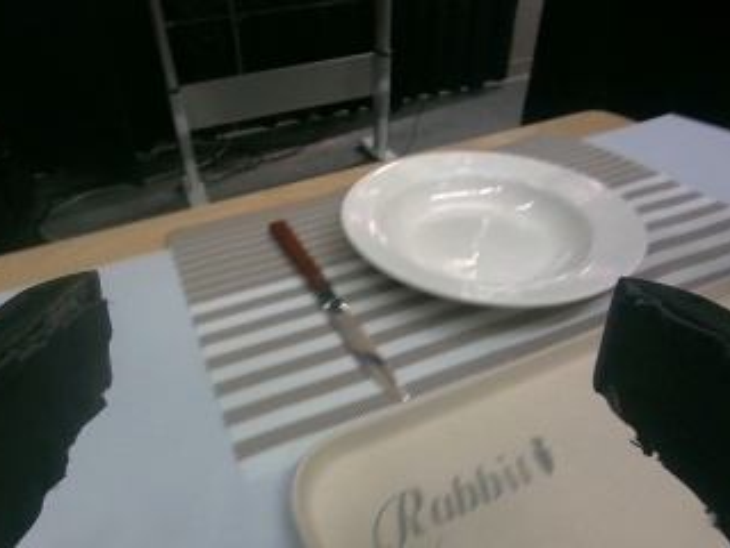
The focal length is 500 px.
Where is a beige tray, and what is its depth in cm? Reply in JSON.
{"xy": [503, 464], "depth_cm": 24.2}
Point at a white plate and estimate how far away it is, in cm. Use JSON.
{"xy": [498, 231], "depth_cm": 39.7}
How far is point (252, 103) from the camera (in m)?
1.734
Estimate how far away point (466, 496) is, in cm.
23.0
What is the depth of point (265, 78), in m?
1.696
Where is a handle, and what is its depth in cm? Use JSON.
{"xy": [279, 229], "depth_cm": 41.6}
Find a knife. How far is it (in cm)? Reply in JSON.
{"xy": [361, 345], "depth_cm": 31.2}
